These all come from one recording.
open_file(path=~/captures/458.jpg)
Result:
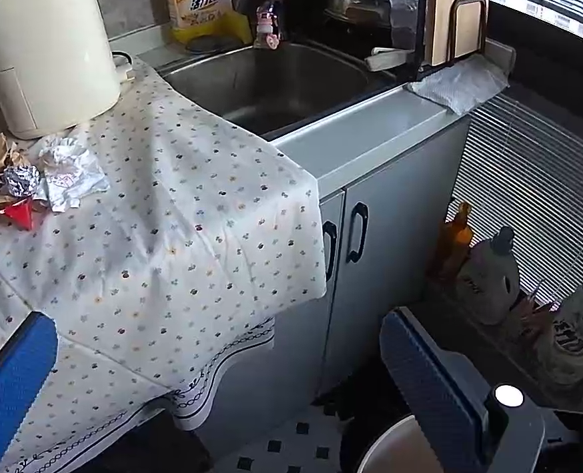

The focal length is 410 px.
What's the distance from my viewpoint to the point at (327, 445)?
Around 1.097 m

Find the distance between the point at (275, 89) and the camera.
Around 0.823 m

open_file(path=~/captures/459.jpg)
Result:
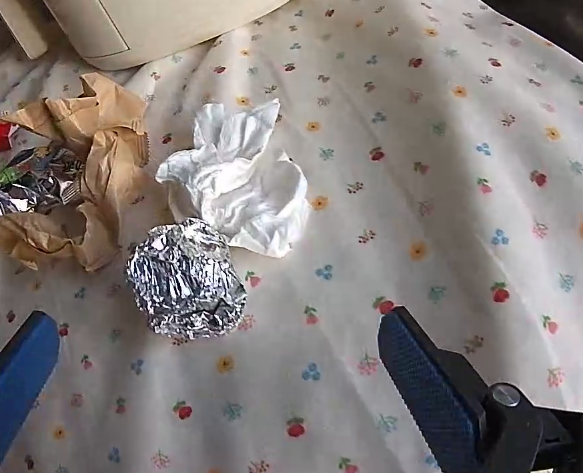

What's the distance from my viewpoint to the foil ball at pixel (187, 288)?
Around 0.142 m

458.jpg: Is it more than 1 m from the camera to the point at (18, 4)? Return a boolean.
False

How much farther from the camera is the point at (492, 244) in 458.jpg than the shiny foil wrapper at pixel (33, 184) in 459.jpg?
0.653 m

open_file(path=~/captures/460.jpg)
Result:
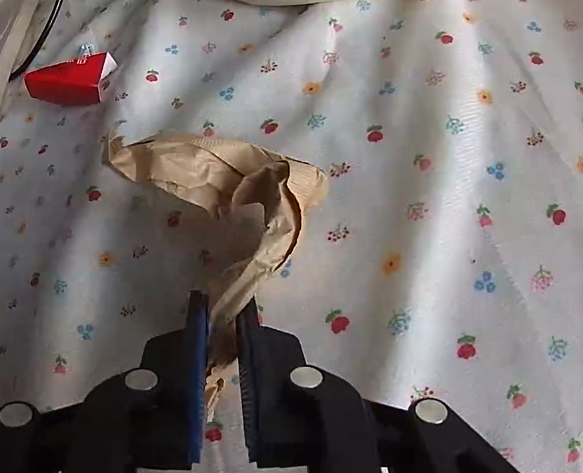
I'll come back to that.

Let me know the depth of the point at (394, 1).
Around 0.175 m

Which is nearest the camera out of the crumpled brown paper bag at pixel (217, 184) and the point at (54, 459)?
The point at (54, 459)

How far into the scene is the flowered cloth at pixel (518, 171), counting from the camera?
Around 0.133 m

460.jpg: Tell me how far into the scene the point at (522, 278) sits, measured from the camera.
Around 0.121 m

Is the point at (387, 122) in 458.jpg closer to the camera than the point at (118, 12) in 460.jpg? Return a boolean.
False

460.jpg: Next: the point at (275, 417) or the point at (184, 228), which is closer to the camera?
The point at (275, 417)

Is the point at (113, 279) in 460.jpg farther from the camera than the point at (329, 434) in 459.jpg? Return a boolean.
True

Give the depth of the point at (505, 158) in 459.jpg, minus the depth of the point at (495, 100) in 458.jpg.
-0.599 m

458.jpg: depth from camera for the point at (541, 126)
Around 0.696 m

